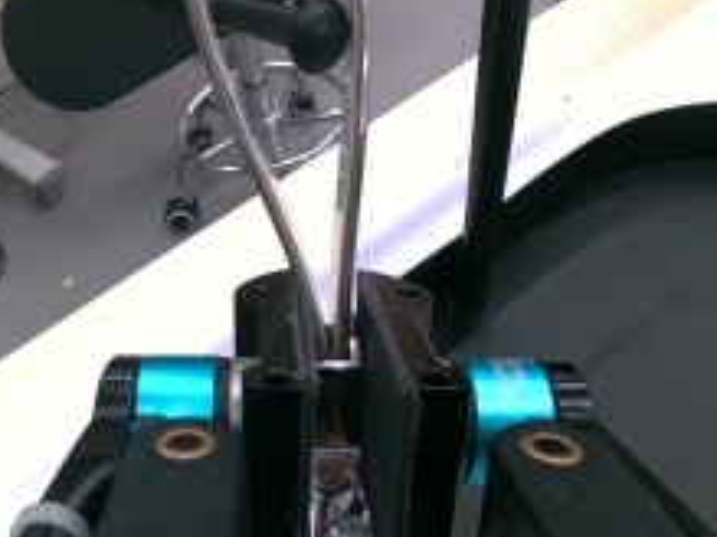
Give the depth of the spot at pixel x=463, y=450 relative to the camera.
79 mm
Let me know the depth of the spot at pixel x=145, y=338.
312 mm
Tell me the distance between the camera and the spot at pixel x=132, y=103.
1661 mm
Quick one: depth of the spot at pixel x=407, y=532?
83 mm
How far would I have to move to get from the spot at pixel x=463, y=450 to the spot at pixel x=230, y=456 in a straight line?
27 mm
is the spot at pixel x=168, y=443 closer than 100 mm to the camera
yep
